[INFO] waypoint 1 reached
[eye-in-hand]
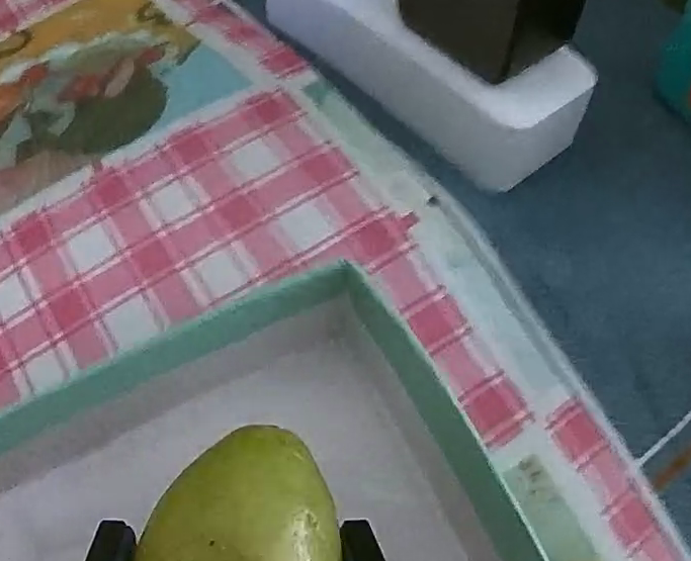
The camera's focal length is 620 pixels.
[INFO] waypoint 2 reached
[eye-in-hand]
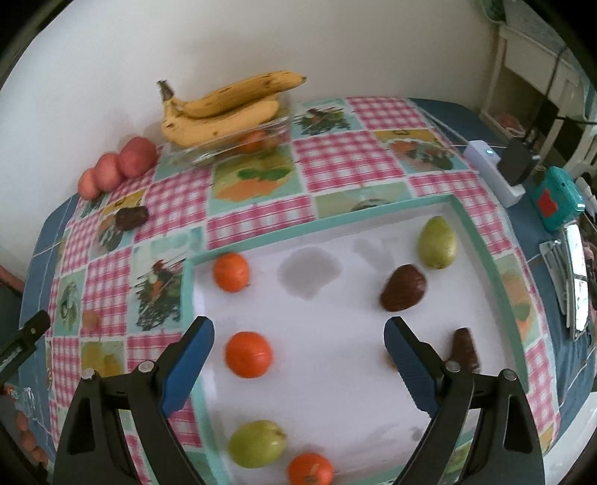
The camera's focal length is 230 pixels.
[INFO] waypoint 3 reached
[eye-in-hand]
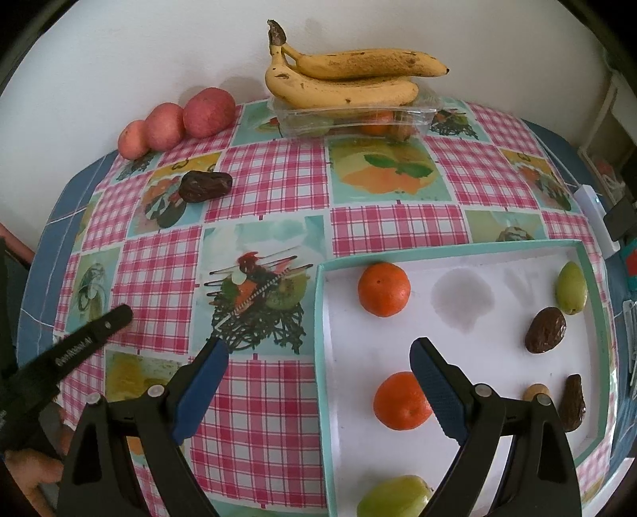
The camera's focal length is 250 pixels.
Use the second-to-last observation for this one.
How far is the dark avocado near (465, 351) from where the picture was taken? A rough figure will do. roughly 14 cm
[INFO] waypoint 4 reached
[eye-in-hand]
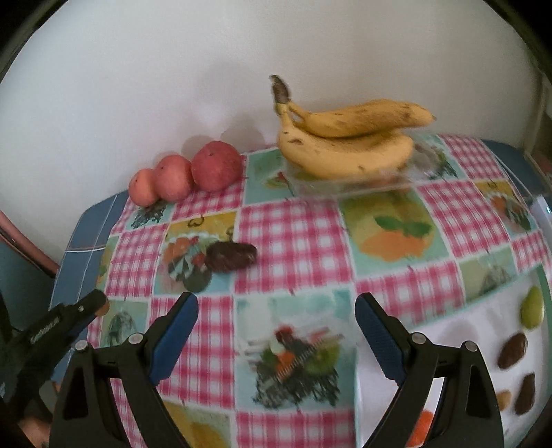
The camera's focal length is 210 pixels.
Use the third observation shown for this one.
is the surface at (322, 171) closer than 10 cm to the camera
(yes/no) no
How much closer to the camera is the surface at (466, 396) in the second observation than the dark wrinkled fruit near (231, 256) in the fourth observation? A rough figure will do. 16 cm
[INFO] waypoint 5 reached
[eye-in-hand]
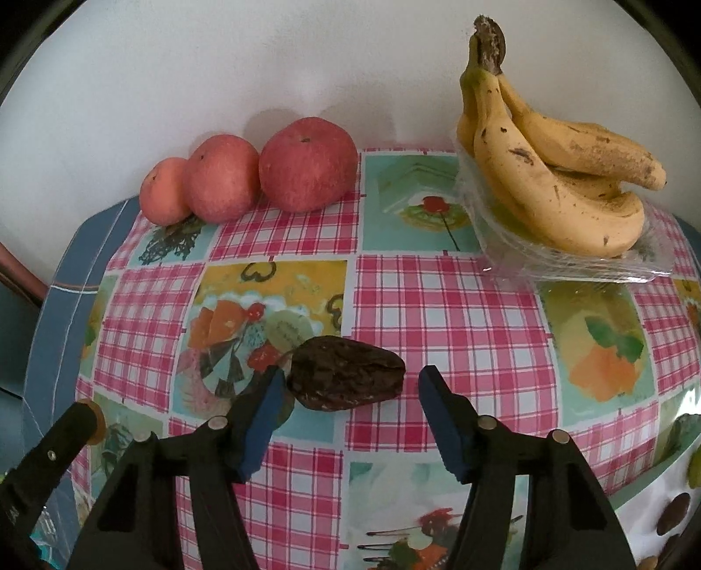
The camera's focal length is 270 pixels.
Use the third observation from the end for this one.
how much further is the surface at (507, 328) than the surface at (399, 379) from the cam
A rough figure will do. roughly 2 cm
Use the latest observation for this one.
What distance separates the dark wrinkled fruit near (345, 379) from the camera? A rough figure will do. roughly 12 cm
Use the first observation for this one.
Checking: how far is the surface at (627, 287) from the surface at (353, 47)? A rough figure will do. roughly 11 cm
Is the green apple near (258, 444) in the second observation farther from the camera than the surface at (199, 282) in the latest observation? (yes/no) no
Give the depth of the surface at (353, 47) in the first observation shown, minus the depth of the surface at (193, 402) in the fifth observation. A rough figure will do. 5 cm
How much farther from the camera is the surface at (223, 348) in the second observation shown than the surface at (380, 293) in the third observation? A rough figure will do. 4 cm
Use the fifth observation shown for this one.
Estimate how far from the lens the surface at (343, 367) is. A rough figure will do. roughly 12 cm
